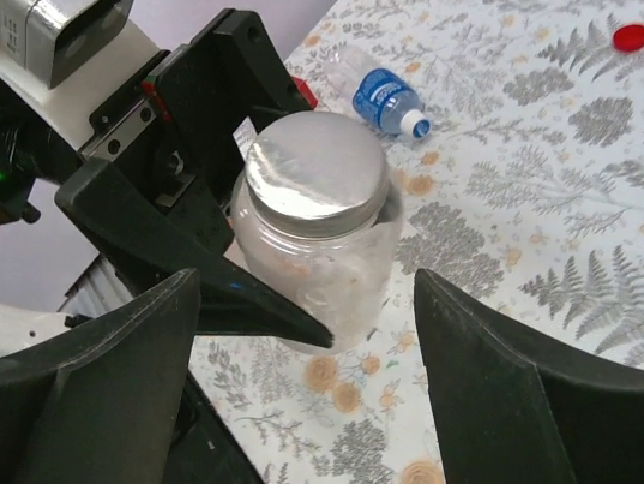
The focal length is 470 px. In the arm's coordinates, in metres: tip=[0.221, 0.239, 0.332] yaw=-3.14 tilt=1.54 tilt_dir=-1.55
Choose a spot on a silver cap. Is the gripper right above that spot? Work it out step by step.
Silver cap: pixel (316, 166)
Spot straight below the gripper: (516, 459)
Gap right in the picture ≈ 0.006 m, ignoring height (the point only appears left of the landing spot because of the viewpoint)
Gap up in the picture ≈ 0.045 m
Picture right, in the arm's axes = (cos(yaw), sin(yaw)) = (cos(-3.14), sin(-3.14)) = (-1.000, -0.002)
Picture up, in the arm's axes = (-sin(yaw), cos(yaw)) = (0.002, -1.000)
Move = gap right × picture right + gap up × picture up = 0.006 × (-1.000, -0.002) + 0.045 × (0.002, -1.000) = (-0.006, -0.045) m
Goal = tip + move = (0.221, 0.239) + (-0.006, -0.045) = (0.215, 0.194) m
Distance to move = √((-0.006)² + (-0.045)²) = 0.045 m
Lined up (within 0.02 m)? 0.045 ≥ 0.02, so no
